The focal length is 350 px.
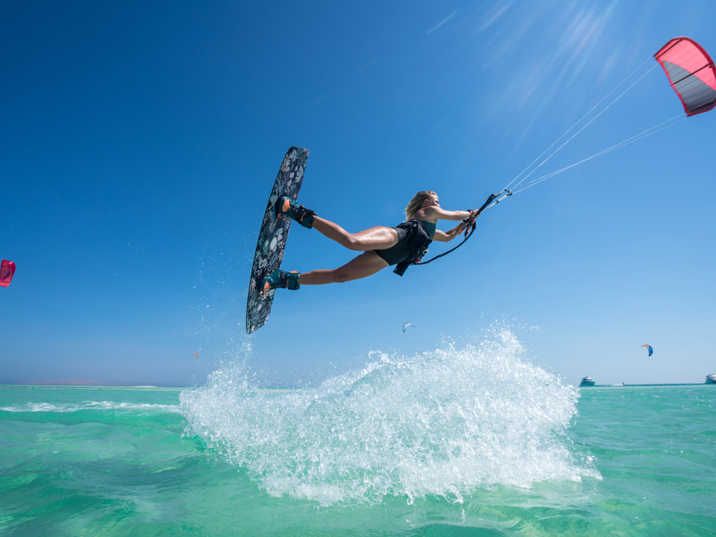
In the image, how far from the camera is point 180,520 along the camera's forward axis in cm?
303

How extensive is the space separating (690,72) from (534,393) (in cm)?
602

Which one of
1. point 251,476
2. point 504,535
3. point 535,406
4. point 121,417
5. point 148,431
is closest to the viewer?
point 504,535

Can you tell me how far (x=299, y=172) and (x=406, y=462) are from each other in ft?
13.6

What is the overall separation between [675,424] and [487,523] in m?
8.88

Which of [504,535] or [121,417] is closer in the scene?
[504,535]

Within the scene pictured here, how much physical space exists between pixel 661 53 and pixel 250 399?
10045mm

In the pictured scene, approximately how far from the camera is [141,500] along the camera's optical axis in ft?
11.5

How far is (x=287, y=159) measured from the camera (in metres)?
5.06

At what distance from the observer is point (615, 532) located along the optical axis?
3035 mm

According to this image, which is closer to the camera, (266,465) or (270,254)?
(266,465)

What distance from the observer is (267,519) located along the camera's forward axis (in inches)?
122

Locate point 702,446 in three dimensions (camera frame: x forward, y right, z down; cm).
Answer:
(630, 604, 312)

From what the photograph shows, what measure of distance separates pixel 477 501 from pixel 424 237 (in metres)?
3.07

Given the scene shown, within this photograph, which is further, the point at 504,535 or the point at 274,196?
the point at 274,196

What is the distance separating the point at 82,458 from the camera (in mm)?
5188

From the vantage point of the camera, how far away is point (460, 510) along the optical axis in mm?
3320

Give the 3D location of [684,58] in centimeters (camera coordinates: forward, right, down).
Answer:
(614, 561, -361)

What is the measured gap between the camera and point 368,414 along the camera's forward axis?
5016 millimetres

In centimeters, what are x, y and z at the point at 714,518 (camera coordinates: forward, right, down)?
(342, 340, 238)

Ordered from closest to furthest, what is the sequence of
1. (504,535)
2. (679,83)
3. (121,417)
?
1. (504,535)
2. (679,83)
3. (121,417)

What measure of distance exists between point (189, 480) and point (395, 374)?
3.19m

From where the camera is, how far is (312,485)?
12.7ft
